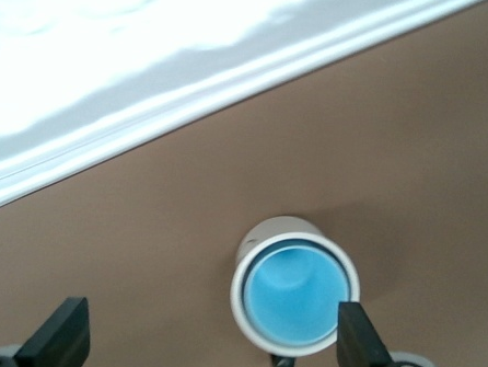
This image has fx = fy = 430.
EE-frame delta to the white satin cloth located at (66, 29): Left 15 cm / up 16 cm / forward 23 cm.
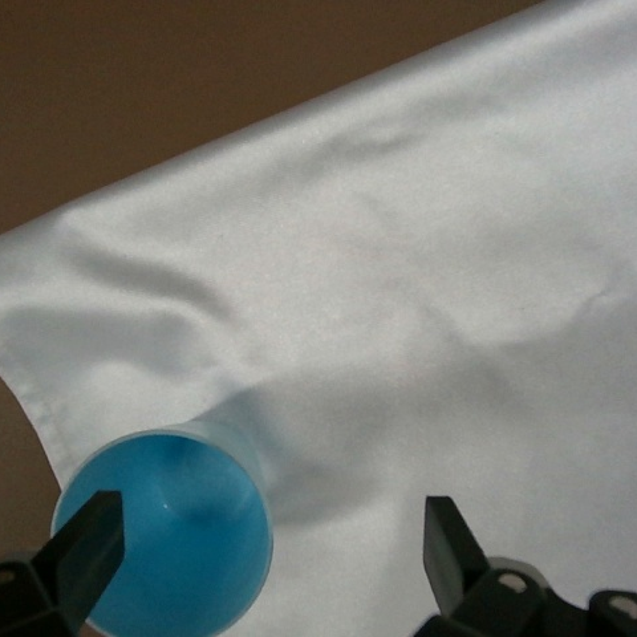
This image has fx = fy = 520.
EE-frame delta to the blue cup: Left 4 cm / down 5 cm / forward 5 cm.
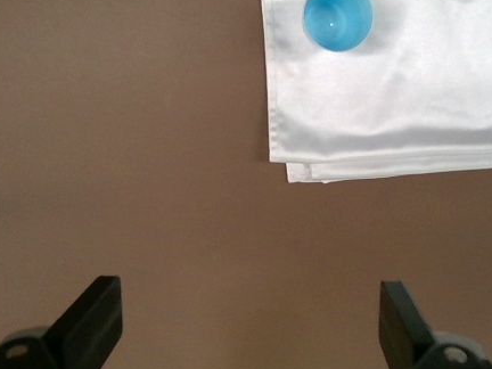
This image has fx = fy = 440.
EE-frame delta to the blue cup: Right 7 cm / up 16 cm / forward 31 cm.
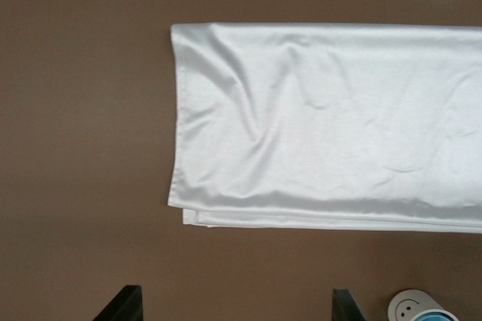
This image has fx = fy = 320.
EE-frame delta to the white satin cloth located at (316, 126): Right 11 cm / up 12 cm / forward 41 cm.
